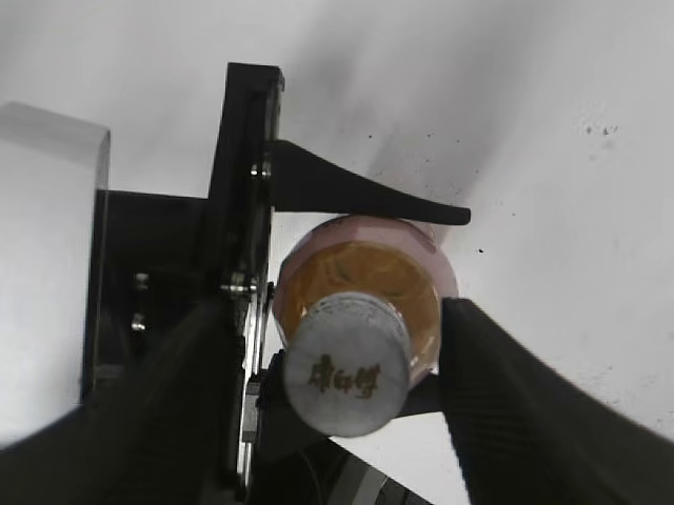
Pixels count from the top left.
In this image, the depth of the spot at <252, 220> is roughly 0.175 m.
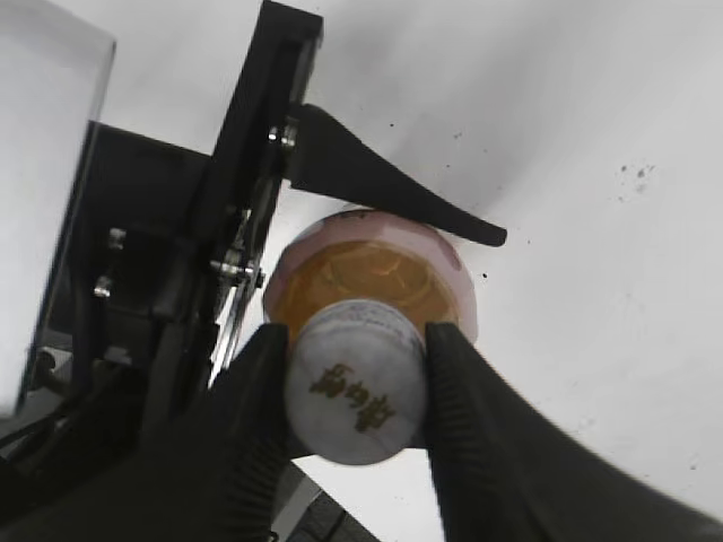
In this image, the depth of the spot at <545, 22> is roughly 0.296 m.
